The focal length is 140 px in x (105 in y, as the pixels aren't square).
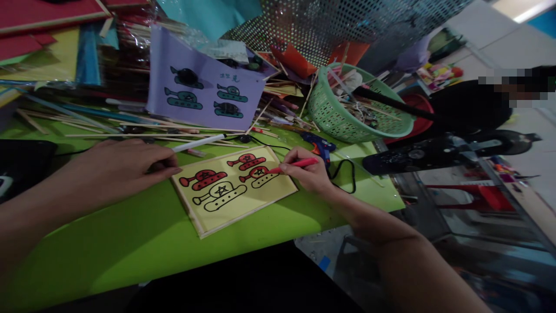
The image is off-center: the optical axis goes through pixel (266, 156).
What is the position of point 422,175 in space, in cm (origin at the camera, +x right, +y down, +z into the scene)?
(256.0, 40.7, 225.5)

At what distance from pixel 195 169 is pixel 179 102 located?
0.157m

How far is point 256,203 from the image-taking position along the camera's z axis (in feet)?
0.803

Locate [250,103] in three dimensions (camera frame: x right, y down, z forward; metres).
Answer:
(-0.034, -0.144, 0.280)

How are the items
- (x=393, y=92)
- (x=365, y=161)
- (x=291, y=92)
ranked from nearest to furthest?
1. (x=291, y=92)
2. (x=365, y=161)
3. (x=393, y=92)

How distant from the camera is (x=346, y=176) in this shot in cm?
35.4

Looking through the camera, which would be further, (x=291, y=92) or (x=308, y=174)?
(x=291, y=92)

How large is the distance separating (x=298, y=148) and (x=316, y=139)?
0.453ft

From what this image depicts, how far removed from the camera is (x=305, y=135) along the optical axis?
13.21 inches

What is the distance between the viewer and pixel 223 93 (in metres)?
0.259

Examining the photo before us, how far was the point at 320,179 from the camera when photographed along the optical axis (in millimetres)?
225

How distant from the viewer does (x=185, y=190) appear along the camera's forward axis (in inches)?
8.61

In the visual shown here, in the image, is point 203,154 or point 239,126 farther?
point 239,126

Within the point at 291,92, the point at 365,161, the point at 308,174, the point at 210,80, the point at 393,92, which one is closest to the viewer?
the point at 308,174

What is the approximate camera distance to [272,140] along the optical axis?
1.044ft

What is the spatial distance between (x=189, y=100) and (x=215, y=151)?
0.128 metres

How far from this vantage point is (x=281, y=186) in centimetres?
27.3

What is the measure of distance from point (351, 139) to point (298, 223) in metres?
0.300

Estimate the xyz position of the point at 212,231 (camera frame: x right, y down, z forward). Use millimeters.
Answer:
(-82, 148, 206)

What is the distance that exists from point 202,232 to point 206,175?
4.35 inches

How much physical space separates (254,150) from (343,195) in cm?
20.0

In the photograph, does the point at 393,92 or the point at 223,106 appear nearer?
the point at 223,106

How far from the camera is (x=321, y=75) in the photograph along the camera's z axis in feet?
1.004
